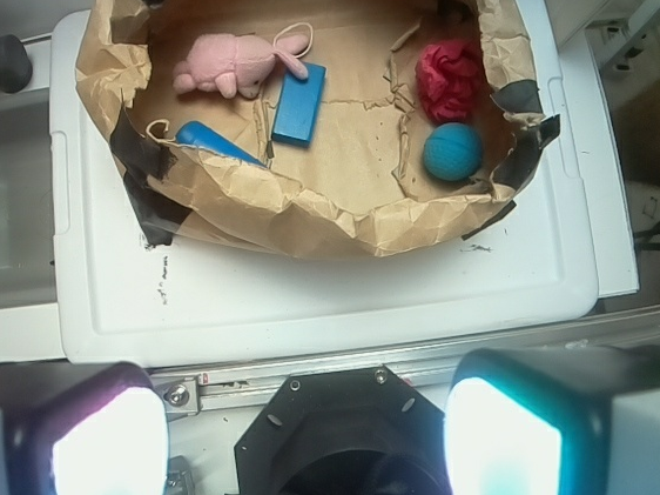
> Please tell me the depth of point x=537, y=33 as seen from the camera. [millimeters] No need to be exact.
Roughly 329 mm.
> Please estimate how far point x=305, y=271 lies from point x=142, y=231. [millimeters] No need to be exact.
It comes to 129 mm.
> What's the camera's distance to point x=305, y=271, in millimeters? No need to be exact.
That's 297 mm.
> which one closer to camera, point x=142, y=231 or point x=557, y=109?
Should be point x=142, y=231.
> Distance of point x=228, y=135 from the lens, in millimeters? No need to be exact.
289 mm.
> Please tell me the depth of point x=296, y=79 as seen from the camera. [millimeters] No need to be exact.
290 mm, roughly.
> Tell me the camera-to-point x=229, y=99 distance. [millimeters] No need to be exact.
292 mm.
